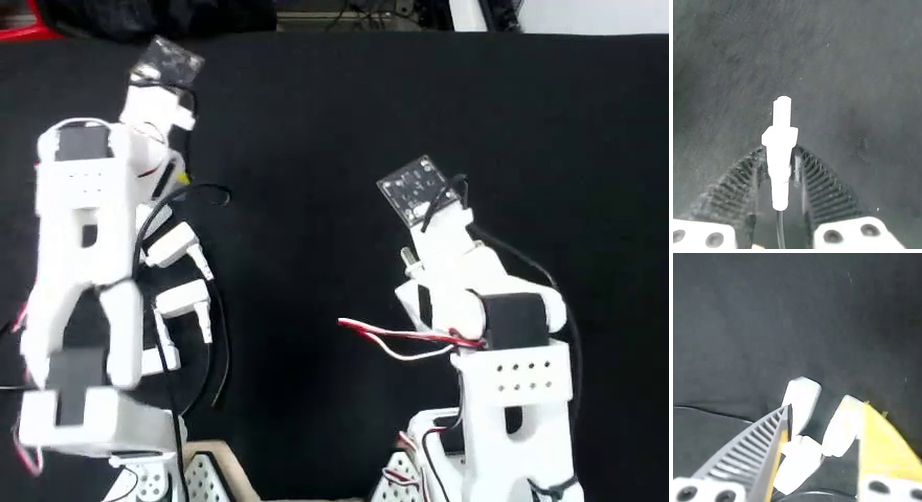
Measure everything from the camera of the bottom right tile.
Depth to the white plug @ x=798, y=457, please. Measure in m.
0.21 m
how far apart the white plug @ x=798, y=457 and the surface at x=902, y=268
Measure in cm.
19 cm
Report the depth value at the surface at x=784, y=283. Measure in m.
0.23 m
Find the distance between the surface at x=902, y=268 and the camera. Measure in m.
0.20 m
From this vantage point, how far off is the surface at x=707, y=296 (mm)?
250 mm
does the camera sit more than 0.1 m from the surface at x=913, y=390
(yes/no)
yes
